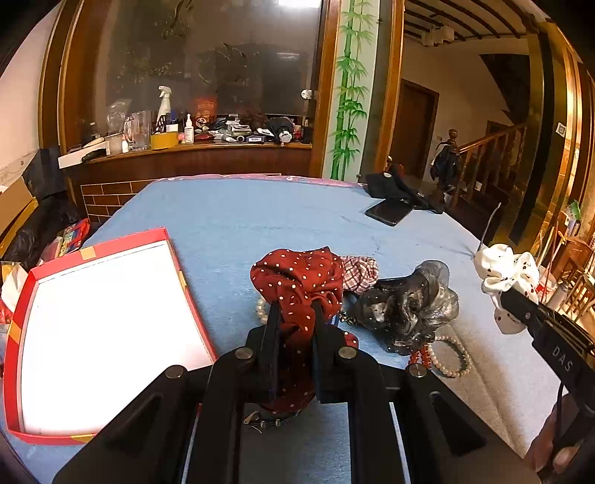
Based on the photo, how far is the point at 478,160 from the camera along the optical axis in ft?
6.971

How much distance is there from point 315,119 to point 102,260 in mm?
741

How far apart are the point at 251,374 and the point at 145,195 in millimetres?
583

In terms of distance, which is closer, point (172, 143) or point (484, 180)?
point (172, 143)

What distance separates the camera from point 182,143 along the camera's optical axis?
0.693 metres

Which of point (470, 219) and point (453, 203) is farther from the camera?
point (453, 203)

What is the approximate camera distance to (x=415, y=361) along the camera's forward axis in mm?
191

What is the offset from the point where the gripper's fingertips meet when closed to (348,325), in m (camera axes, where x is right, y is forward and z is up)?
(0.058, 0.105, -0.048)

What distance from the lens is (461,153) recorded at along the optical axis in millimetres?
2059

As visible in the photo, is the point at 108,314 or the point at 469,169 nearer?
the point at 108,314

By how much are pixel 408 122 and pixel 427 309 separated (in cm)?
484.2

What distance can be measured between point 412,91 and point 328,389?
16.731 ft

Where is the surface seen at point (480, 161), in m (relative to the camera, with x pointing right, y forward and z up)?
(2.504, 2.163, 1.193)

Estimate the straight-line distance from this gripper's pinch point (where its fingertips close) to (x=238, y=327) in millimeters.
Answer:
115

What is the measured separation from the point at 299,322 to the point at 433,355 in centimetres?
19.4

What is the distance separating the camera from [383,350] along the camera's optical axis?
208 millimetres

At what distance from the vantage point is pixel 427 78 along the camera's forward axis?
120.87 inches

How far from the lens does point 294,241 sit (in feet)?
1.201

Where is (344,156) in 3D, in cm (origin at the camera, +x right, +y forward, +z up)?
(21.4, 92.3, 40.3)

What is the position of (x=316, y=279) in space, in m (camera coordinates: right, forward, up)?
(0.011, 0.123, -0.016)

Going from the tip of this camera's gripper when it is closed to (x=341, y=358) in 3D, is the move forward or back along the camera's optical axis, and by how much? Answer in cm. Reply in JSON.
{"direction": "back", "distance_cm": 5.8}

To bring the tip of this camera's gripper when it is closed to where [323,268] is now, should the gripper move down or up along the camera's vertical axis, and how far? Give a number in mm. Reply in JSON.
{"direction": "up", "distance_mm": 24}

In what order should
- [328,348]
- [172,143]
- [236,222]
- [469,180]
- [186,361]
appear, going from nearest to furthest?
[328,348]
[186,361]
[236,222]
[172,143]
[469,180]

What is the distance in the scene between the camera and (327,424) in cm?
14.2

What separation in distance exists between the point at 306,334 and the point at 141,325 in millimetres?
196

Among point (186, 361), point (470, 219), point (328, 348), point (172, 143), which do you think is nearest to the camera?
point (328, 348)

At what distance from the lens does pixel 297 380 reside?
0.093m
